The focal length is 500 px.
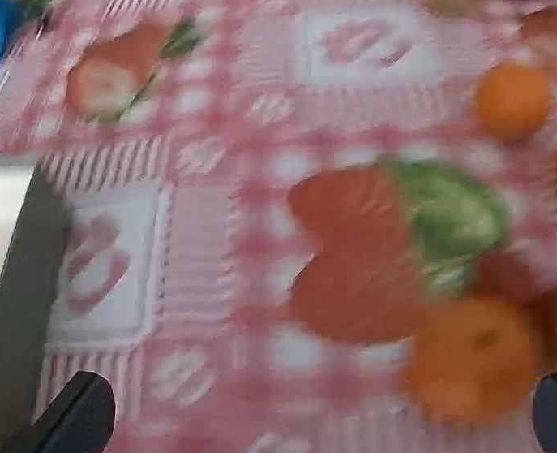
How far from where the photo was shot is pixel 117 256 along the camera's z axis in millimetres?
185

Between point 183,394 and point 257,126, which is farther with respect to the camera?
point 257,126

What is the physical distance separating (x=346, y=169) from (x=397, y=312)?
6.4cm

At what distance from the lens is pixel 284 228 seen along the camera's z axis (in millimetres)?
184

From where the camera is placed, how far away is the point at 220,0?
282 mm

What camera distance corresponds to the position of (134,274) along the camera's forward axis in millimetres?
180

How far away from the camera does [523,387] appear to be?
12.0cm

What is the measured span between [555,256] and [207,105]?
0.165m

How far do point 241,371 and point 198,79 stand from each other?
0.489 feet

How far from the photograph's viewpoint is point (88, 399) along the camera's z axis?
97mm

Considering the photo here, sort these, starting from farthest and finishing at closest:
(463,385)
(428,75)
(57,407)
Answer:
(428,75) > (463,385) > (57,407)

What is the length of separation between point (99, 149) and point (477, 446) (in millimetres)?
197

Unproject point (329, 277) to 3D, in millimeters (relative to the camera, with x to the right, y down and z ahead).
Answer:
(18, 18, 171)

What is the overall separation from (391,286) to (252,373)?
0.182ft

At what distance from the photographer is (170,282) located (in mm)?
176

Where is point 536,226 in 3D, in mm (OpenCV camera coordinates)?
(98, 0, 172)

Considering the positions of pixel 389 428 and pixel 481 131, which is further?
pixel 481 131

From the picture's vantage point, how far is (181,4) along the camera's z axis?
0.286m

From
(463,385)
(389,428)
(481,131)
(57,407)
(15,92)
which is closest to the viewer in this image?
(57,407)

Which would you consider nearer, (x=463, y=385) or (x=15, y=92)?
(x=463, y=385)

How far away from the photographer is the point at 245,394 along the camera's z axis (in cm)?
15.0

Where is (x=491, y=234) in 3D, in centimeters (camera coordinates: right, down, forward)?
(7.9, 0.3, 17.3)

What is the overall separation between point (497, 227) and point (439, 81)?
3.36 inches
